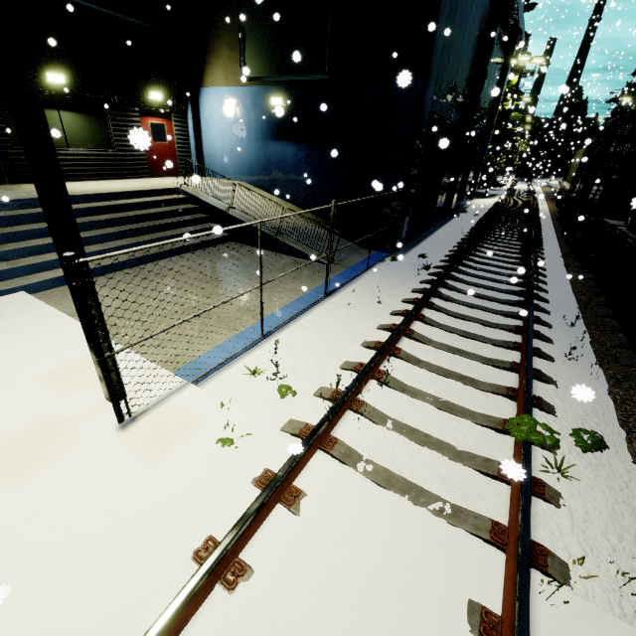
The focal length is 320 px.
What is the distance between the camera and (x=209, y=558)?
7.98 feet

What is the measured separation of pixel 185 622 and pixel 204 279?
269 inches

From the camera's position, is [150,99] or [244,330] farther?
[150,99]

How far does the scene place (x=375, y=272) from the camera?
9.38m

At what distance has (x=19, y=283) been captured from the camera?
6602 mm

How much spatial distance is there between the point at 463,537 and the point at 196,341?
4657 millimetres

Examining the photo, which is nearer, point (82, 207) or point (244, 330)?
point (244, 330)

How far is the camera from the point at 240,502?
3.02m

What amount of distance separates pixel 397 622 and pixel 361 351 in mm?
3581

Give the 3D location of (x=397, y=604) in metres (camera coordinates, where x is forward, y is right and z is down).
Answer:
(2.41, 0.61, 2.17)

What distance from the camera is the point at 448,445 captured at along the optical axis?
381cm

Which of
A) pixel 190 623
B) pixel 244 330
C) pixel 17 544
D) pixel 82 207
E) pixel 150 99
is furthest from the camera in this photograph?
pixel 150 99

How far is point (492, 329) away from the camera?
21.4 feet

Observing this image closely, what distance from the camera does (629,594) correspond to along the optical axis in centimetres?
264

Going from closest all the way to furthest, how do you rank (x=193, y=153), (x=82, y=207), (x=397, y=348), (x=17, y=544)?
(x=17, y=544)
(x=397, y=348)
(x=82, y=207)
(x=193, y=153)

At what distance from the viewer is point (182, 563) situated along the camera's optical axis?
2545 mm

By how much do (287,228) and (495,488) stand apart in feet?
31.8

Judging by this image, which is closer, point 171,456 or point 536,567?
point 536,567

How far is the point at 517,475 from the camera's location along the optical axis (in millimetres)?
2484

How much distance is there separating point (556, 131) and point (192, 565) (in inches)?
4022

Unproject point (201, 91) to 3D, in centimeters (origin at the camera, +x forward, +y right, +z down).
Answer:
(1368, -502, -973)

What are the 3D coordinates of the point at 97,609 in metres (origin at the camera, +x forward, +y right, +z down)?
(2.28, -1.57, 2.09)

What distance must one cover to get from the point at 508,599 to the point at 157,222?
442 inches
